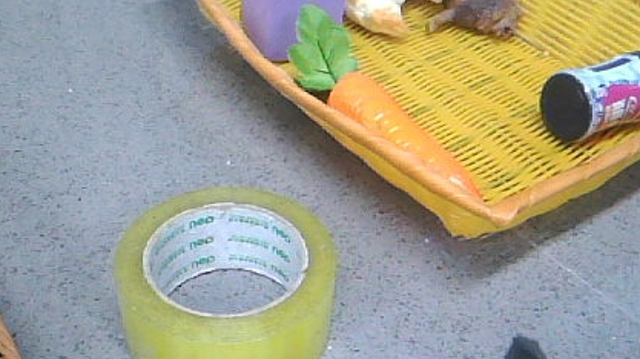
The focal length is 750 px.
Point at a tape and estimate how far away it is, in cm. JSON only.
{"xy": [209, 358], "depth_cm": 34.5}
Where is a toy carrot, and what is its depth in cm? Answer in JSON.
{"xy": [321, 55], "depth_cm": 52.4}
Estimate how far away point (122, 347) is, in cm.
39.3
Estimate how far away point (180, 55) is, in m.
0.599
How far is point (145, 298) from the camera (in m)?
0.353
